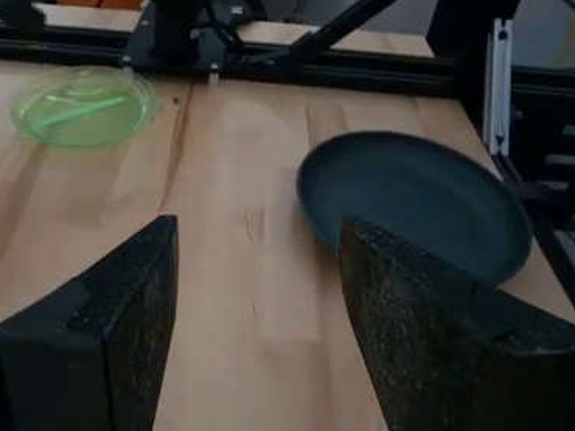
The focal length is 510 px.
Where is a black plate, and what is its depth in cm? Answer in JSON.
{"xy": [381, 176], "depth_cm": 49.2}
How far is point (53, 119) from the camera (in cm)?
54.8
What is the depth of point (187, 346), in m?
0.35
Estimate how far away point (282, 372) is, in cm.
33.5
